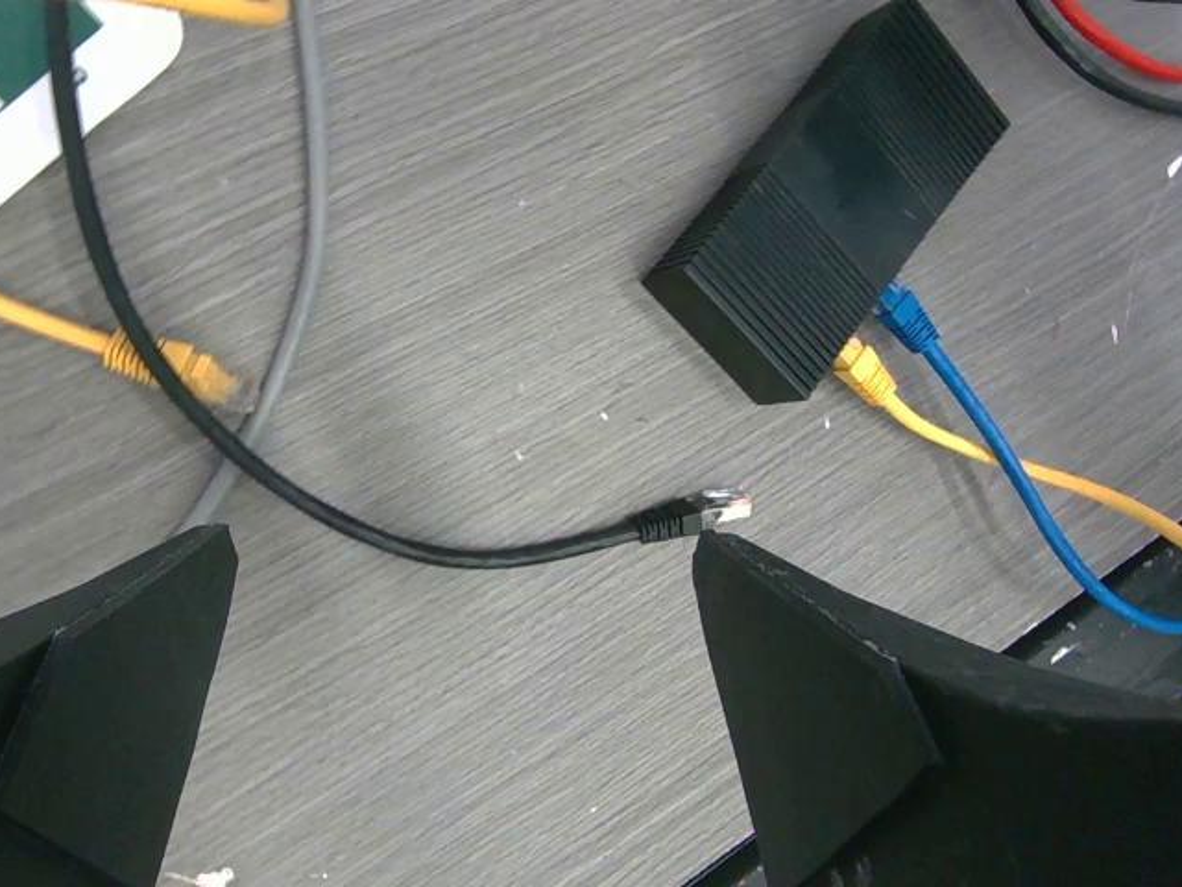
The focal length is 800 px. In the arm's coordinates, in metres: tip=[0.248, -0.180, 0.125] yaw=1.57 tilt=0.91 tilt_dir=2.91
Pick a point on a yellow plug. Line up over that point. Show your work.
Yellow plug: pixel (859, 368)
Where the gripper would land: (367, 504)
Offset right in the image ≈ 0.178 m
Offset up in the image ≈ 0.046 m
Image right, in the arm's axes = (cos(yaw), sin(yaw)) = (cos(1.57), sin(1.57)) = (0.001, 1.000)
Image up, in the arm's axes = (-sin(yaw), cos(yaw)) = (-1.000, 0.001)
Move = offset right * image right + offset up * image up = 0.178 * (0.001, 1.000) + 0.046 * (-1.000, 0.001) = (-0.046, 0.178) m
New position = tip + move = (0.248, -0.180) + (-0.046, 0.178) = (0.202, -0.002) m
Distance to move = sqrt((-0.046)^2 + 0.178^2) = 0.184 m
Lined up before moving (within 0.02 m)? 0.184 >= 0.02, so no
